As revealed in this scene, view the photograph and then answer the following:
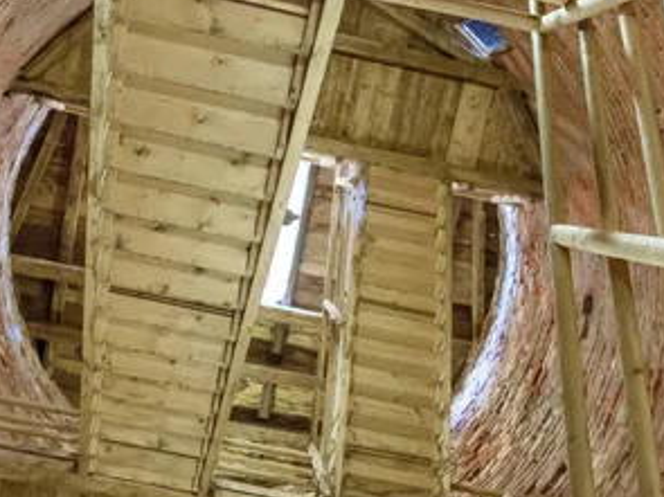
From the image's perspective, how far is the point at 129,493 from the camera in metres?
5.99

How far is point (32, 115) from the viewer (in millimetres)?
9225

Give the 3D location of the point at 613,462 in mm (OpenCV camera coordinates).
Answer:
(1709, 1310, 6278)

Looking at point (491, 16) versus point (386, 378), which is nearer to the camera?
point (491, 16)

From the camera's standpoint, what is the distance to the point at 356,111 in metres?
8.73

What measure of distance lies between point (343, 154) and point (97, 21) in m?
4.70

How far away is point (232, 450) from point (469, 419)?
7.65 ft

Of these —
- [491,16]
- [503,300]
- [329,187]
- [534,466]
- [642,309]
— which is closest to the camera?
[491,16]

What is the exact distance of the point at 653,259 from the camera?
9.41 feet

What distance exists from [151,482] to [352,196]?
3170 mm

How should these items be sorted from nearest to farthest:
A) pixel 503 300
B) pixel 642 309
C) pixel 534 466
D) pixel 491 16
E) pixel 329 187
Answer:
1. pixel 491 16
2. pixel 642 309
3. pixel 534 466
4. pixel 503 300
5. pixel 329 187

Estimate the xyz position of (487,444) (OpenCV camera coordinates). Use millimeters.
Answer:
(1285, 1633, 8468)

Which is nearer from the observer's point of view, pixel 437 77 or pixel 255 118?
pixel 255 118

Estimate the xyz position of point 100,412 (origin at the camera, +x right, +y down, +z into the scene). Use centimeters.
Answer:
(-132, 93, 561)

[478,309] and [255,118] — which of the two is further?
[478,309]

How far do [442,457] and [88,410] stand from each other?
2475 millimetres

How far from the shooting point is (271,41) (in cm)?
412

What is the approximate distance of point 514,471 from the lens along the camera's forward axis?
780 centimetres

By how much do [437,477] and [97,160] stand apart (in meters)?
3.48

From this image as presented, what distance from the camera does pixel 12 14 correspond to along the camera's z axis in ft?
21.8

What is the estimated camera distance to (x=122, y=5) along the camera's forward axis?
3.95 meters

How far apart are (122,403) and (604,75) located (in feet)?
10.9

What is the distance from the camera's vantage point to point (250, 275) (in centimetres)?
493
